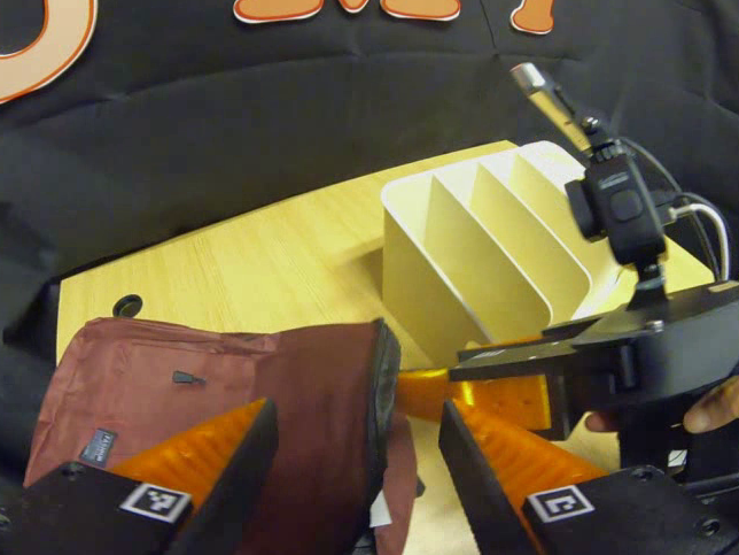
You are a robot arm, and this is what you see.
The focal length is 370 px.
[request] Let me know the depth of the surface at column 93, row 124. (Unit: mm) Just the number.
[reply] 365
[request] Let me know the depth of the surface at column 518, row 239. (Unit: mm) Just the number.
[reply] 471
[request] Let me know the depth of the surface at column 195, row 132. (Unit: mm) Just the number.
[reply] 471
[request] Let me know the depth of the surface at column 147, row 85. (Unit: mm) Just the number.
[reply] 364
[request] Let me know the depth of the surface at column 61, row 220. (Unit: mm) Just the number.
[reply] 451
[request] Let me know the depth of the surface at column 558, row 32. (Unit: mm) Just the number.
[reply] 584
